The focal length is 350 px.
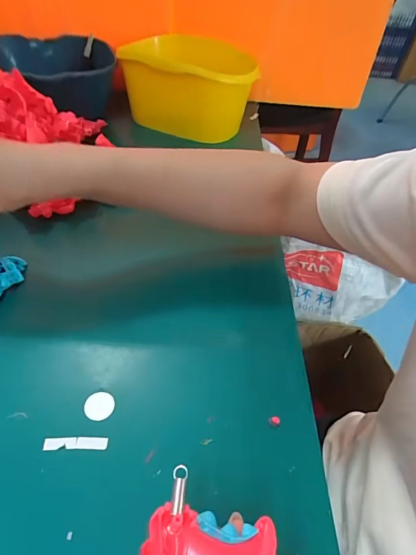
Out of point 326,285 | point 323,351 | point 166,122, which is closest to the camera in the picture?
point 166,122

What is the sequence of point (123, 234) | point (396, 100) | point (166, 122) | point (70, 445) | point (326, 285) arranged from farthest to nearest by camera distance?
point (396, 100)
point (326, 285)
point (166, 122)
point (123, 234)
point (70, 445)

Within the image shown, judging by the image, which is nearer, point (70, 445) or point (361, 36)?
point (70, 445)

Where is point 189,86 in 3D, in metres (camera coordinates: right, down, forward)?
(-0.025, -0.263, 0.487)

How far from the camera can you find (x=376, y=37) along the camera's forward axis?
1.944 ft

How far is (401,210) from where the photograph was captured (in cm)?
23.4

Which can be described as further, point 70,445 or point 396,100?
point 396,100

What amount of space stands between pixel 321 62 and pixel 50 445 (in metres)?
0.692

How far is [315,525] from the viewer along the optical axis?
0.678 feet

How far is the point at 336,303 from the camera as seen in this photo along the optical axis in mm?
763

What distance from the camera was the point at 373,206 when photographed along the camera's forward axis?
0.243m

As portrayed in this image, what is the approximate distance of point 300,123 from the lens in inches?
58.55

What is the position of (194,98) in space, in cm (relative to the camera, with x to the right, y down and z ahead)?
(-1.9, -25.7, 50.9)

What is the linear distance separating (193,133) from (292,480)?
20.31 inches

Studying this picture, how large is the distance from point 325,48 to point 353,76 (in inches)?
4.67

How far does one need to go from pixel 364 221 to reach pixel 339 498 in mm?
265

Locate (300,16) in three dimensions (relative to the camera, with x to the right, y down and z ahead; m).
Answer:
(0.133, -0.372, 0.505)

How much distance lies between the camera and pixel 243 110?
1.820 feet

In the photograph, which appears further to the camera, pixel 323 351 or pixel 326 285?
pixel 323 351

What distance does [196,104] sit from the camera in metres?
0.522

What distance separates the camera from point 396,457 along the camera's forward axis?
0.880ft

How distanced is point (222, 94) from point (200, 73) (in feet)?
0.155

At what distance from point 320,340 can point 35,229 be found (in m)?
0.662
